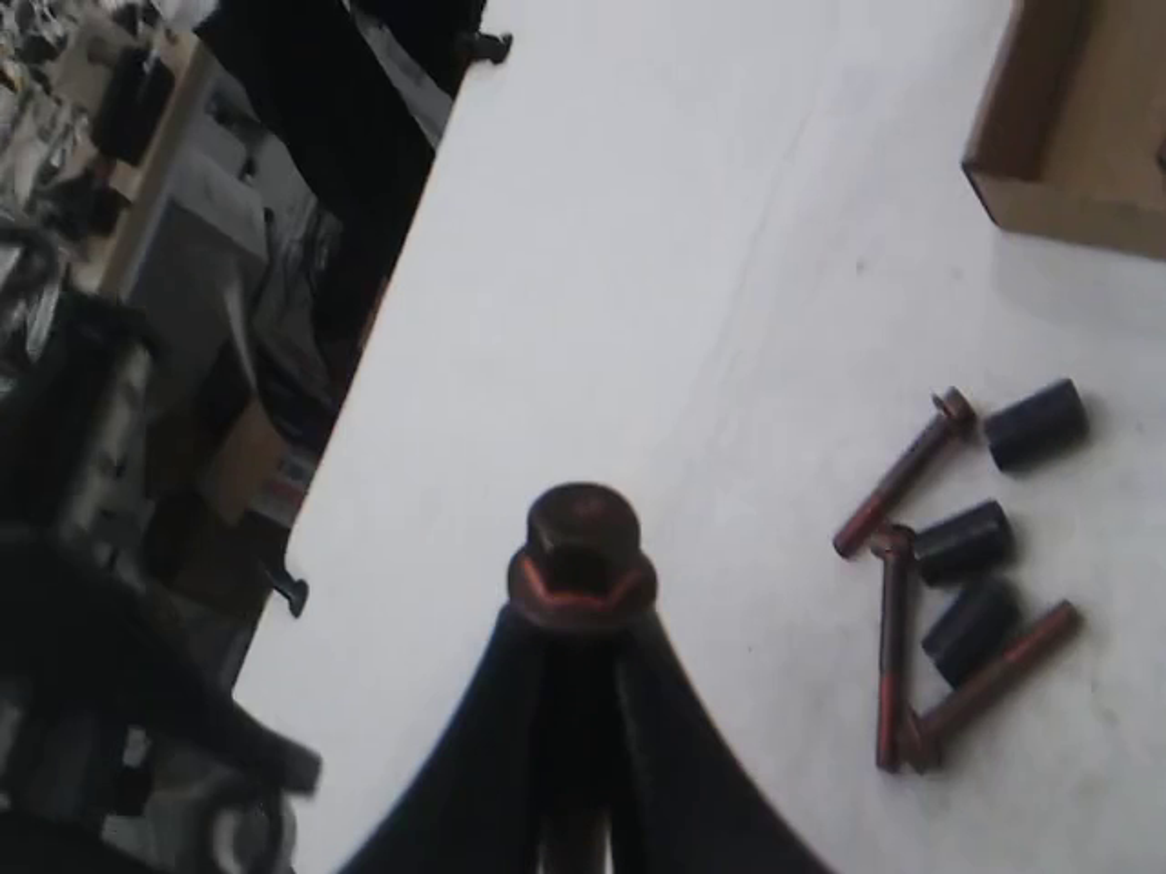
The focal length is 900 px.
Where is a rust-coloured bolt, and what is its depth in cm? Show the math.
Location: (953, 419)
Opposite edges: (833, 540), (964, 398)
Span in the image = √((964 − 833)² + (540 − 398)²) = 193 px
True span ≈ 7.2 cm
Depth = focal length × true span / span in the image = 900 × 7.2 / 193 = 33.6 cm
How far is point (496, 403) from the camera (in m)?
0.552
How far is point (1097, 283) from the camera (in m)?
0.336
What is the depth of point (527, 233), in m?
0.596
